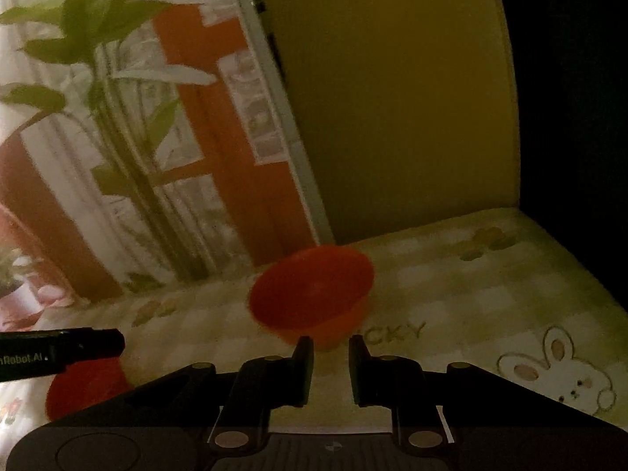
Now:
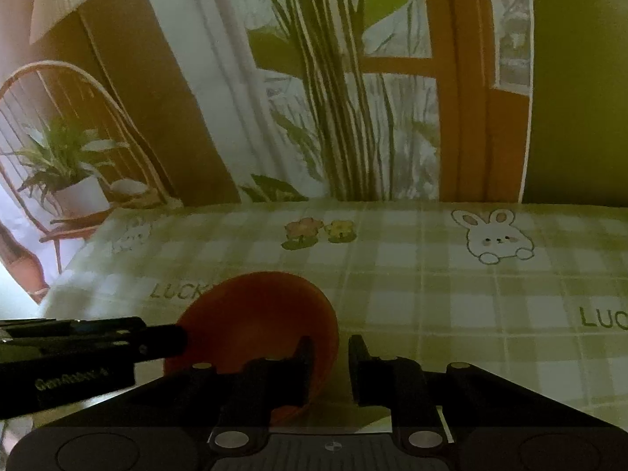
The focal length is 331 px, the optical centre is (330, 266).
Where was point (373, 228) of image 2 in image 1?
[188, 301]
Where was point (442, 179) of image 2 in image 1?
[248, 249]
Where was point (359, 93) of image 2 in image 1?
[167, 199]
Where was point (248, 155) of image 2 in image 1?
[118, 259]
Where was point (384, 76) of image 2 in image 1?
[177, 182]
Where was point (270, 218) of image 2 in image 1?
[132, 305]
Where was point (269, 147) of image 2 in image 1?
[128, 251]
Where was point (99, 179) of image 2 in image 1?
[30, 287]
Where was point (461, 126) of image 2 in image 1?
[243, 204]
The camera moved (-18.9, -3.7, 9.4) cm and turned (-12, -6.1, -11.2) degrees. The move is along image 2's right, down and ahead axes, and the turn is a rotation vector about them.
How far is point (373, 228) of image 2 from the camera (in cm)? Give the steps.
Match in image 1: (188, 301)
Lens distortion: too large to triangulate
Depth by eye ≈ 33.8 cm
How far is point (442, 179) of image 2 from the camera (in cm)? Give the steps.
Match in image 1: (248, 249)
Lens distortion: too large to triangulate
Depth by eye ≈ 37.4 cm
